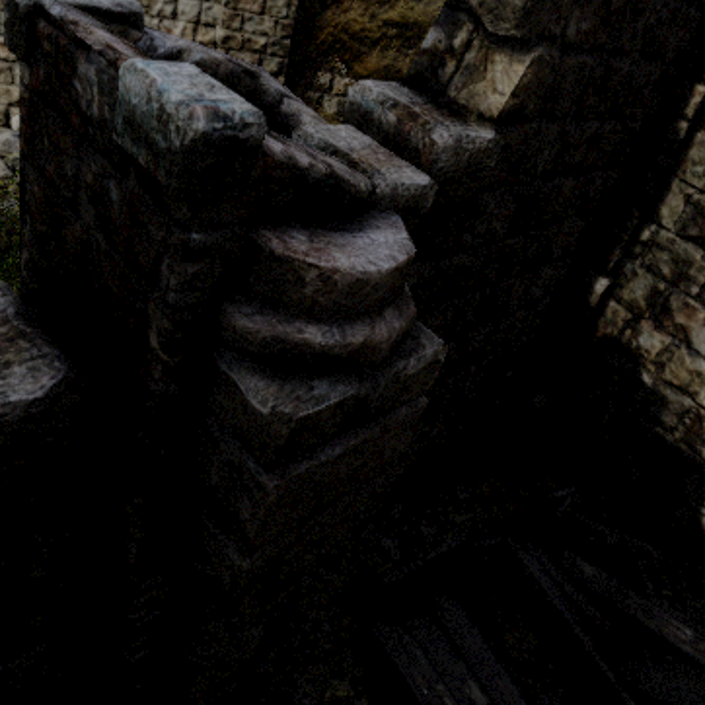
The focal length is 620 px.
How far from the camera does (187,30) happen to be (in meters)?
11.2

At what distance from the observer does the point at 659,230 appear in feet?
19.3

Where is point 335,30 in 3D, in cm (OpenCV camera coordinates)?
(-30, -625, 1149)

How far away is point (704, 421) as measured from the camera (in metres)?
6.16

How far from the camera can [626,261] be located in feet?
20.4

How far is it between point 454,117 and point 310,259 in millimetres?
1738

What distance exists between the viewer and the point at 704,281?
5.74m

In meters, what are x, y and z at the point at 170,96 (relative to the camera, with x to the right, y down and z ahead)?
(-0.55, -0.79, 1.90)

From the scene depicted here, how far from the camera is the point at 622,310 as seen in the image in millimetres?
6421

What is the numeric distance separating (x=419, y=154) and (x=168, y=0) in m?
9.87

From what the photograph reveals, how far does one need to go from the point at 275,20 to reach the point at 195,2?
1420 mm

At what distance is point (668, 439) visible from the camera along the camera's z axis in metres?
6.49

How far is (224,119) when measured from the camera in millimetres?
1892

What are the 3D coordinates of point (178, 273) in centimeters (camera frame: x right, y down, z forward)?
(-59, -28, 220)

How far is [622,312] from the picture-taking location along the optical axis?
6431mm
